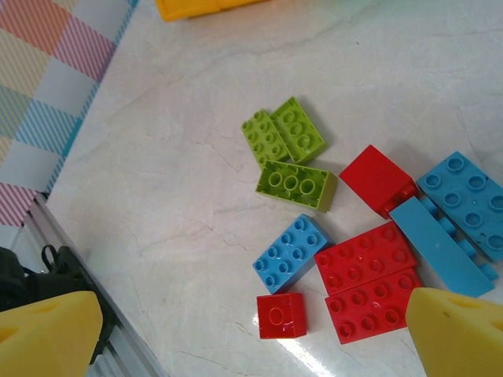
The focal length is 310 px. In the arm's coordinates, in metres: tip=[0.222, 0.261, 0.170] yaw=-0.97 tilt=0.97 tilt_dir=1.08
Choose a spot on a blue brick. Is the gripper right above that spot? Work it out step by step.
Blue brick: at (468, 196)
Going straight down, the gripper lands at: (371, 305)
Offset right in the picture: about 0.067 m
Offset up in the picture: about 0.060 m
Picture right, in the arm's axes = (cos(yaw), sin(yaw)) = (cos(-0.97), sin(-0.97)) = (0.565, -0.825)
Picture up, in the arm's axes = (-sin(yaw), cos(yaw)) = (0.825, 0.565)
Move = offset right * picture right + offset up * picture up = 0.067 * (0.565, -0.825) + 0.060 * (0.825, 0.565) = (0.087, -0.021) m
Target = tip + move = (0.222, 0.261) + (0.087, -0.021) = (0.309, 0.240) m
Distance to move = sqrt(0.087^2 + (-0.021)^2) = 0.089 m
Lined up (within 0.02 m)? 0.089 >= 0.02, so no
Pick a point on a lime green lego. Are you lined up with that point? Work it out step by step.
Lime green lego: at (310, 188)
Going straight down, the gripper lands at: (371, 305)
Offset right in the picture: about -0.039 m
Offset up in the picture: about 0.092 m
Picture right, in the arm's axes = (cos(yaw), sin(yaw)) = (cos(-0.97), sin(-0.97)) = (0.565, -0.825)
Picture up, in the arm's axes = (-sin(yaw), cos(yaw)) = (0.825, 0.565)
Move = offset right * picture right + offset up * picture up = -0.039 * (0.565, -0.825) + 0.092 * (0.825, 0.565) = (0.054, 0.084) m
Target = tip + move = (0.222, 0.261) + (0.054, 0.084) = (0.276, 0.345) m
Distance to move = sqrt(0.054^2 + 0.084^2) = 0.100 m
Lined up (within 0.02 m)? 0.100 >= 0.02, so no
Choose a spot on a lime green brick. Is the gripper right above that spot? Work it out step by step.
Lime green brick: at (262, 137)
Going straight down, the gripper lands at: (371, 305)
Offset right in the picture: about -0.084 m
Offset up in the picture: about 0.156 m
Picture right, in the arm's axes = (cos(yaw), sin(yaw)) = (cos(-0.97), sin(-0.97)) = (0.565, -0.825)
Picture up, in the arm's axes = (-sin(yaw), cos(yaw)) = (0.825, 0.565)
Move = offset right * picture right + offset up * picture up = -0.084 * (0.565, -0.825) + 0.156 * (0.825, 0.565) = (0.081, 0.157) m
Target = tip + move = (0.222, 0.261) + (0.081, 0.157) = (0.303, 0.418) m
Distance to move = sqrt(0.081^2 + 0.157^2) = 0.177 m
Lined up (within 0.02 m)? 0.177 >= 0.02, so no
